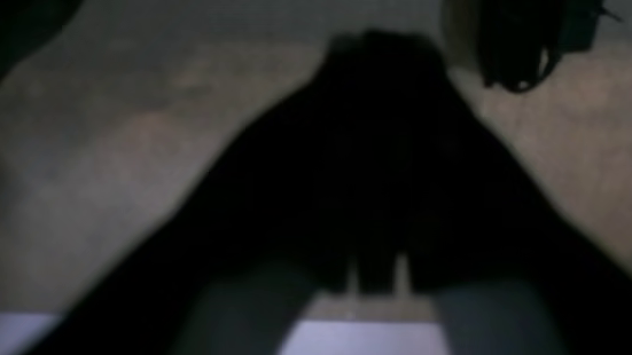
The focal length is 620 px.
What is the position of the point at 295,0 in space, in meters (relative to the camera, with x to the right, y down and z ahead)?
(-0.023, -0.201, 0.693)

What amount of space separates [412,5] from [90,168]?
0.514m

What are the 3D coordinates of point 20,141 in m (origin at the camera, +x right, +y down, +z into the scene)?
(-0.401, -0.052, 0.884)

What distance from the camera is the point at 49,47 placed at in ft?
2.522

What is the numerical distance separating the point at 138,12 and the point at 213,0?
0.300 ft

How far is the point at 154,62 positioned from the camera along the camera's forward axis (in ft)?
2.524

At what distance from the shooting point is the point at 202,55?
2.477ft

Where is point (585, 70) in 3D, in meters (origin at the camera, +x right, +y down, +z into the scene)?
(0.330, -0.131, 0.729)

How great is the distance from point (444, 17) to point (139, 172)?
0.480 meters

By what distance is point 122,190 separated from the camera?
93.3 cm

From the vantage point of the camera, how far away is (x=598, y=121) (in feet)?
2.553

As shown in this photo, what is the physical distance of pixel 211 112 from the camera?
81.6cm

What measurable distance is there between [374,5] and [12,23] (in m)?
0.390

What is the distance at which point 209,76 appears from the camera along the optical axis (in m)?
0.776

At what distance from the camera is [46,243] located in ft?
3.402

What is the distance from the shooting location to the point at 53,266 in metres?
1.080

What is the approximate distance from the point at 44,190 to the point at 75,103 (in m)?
0.188

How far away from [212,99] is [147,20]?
12.8 centimetres
